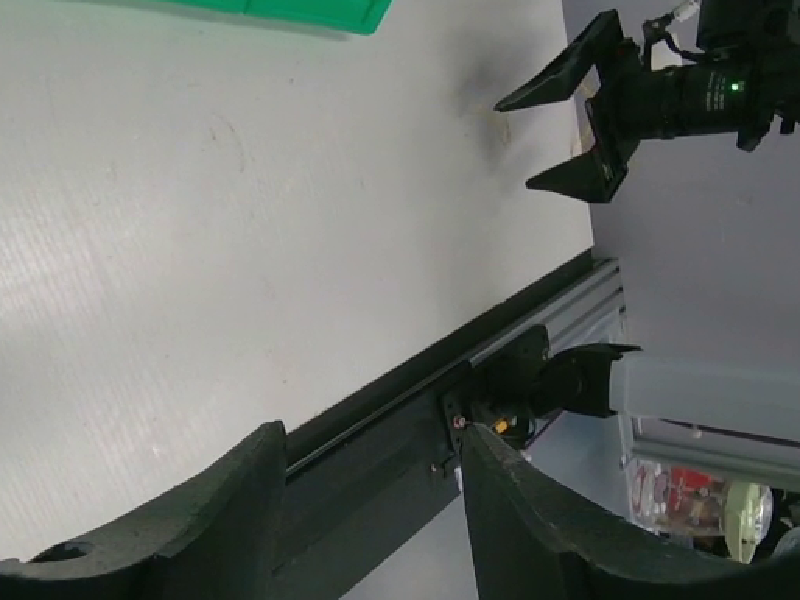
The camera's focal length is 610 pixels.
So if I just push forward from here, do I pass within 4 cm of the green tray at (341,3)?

No

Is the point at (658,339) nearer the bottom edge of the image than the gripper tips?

No

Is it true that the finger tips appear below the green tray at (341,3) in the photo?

Yes

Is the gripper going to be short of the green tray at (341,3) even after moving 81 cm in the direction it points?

No

